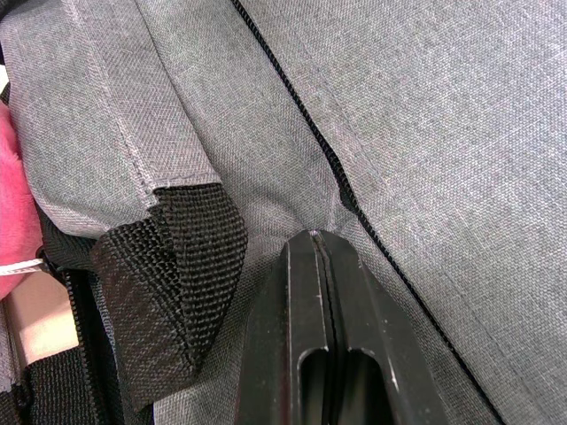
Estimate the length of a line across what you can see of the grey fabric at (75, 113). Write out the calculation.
Actual span ≈ 4.8 cm
Opposite edges: (20, 140), (165, 71)
Apparent span = √((165 − 20)² + (140 − 71)²) = 161 px
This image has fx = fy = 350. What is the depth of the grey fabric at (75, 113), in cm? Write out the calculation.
Distance from the camera = focal length × actual span ÷ apparent span = 350 × 4.8 ÷ 161 = 10.4 cm
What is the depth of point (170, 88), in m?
0.105
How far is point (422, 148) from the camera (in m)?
0.090
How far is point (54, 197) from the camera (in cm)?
10.0
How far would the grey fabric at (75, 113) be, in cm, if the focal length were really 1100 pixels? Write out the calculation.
Distance from the camera = focal length × actual span ÷ apparent span = 1100 × 4.8 ÷ 161 = 32.8 cm
